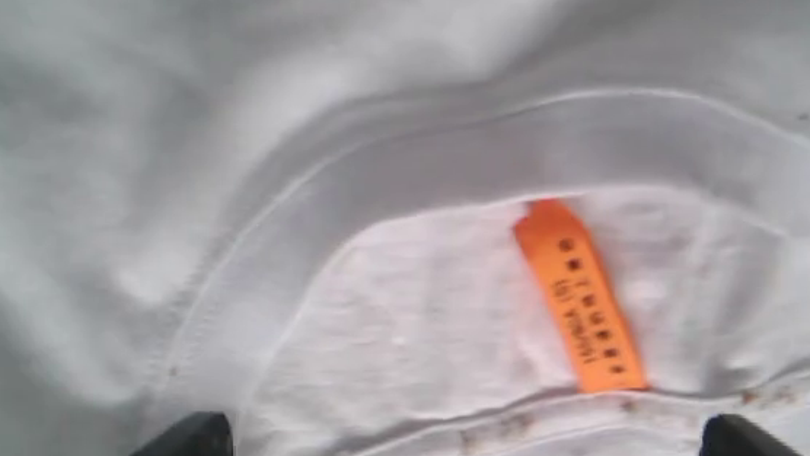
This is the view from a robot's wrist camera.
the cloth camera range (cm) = 14
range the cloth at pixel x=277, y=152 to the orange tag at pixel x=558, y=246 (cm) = 6
